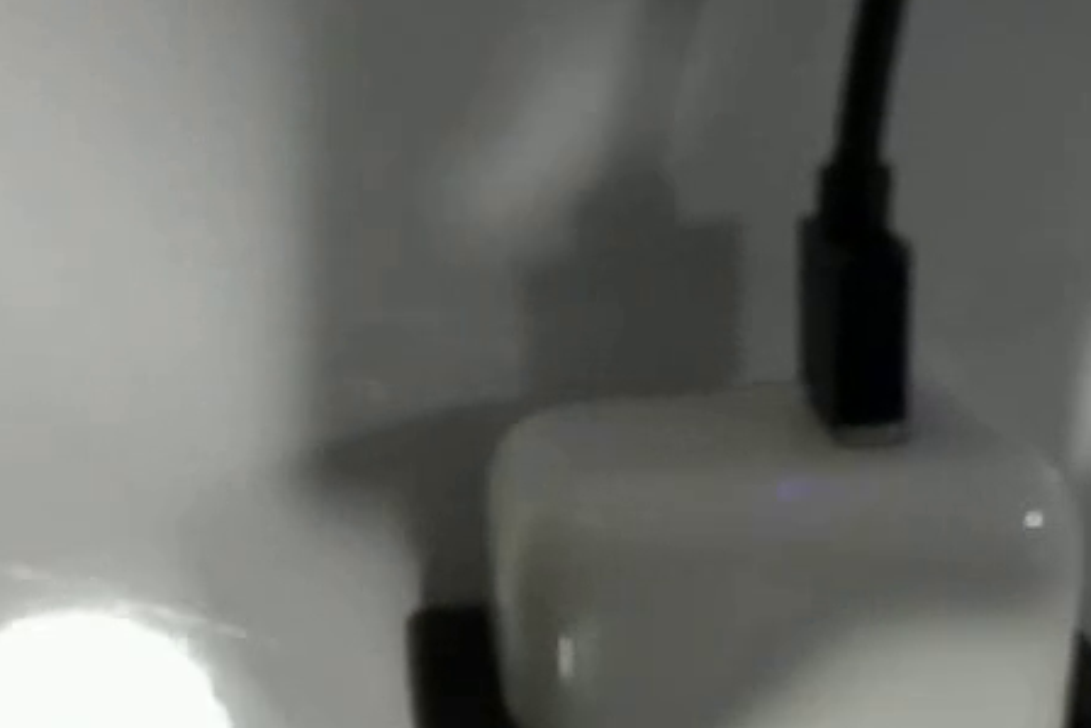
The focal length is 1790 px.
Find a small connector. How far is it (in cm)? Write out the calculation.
Location: (858, 286)
Edge pixels: (854, 166), (854, 444)
Size in pixels = 444 - 166 = 278 px
True size ~ 2.2 cm
Depth = focal length * true size / size in pixels = 1790 * 2.2 / 278 = 14.2 cm
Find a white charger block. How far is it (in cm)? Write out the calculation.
Location: (782, 597)
Edge pixels: (505, 681), (1067, 681)
Size in pixels = 1067 - 505 = 562 px
True size ~ 4.5 cm
Depth = focal length * true size / size in pixels = 1790 * 4.5 / 562 = 14.3 cm
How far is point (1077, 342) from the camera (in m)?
0.160
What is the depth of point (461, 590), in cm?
17.1
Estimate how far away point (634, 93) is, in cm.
15.2
